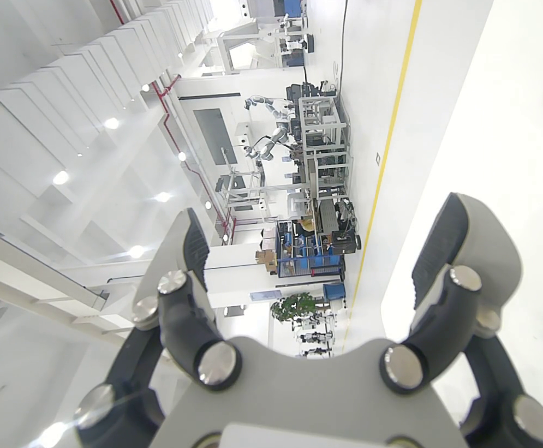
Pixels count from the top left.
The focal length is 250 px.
How far is the surface at (461, 192) from me, looking through this camera in feet? Tell me briefly. Answer: Its depth is about 1.0 feet.
I need to know: is the surface at (342, 187) nearer the camera than the surface at (428, 224) is? Yes or no? Answer: no
Say whether the surface at (212, 1) sits closer to the lens than the surface at (72, 115) does. Yes or no? Answer: no
how far is it the surface at (461, 192) to the surface at (212, 1)
(in feet) Tell me briefly. Answer: Around 24.3 feet.
From the camera, how far is the surface at (271, 91) in feet? Tell me briefly. Answer: I'd say 18.1 feet.
depth from camera for the surface at (160, 190)
(in feet) Tell me briefly. Answer: Maybe 20.5 feet.
How far does the surface at (271, 91) sit from the surface at (160, 190) in feet? Tell me briefly. Answer: Looks like 11.6 feet.
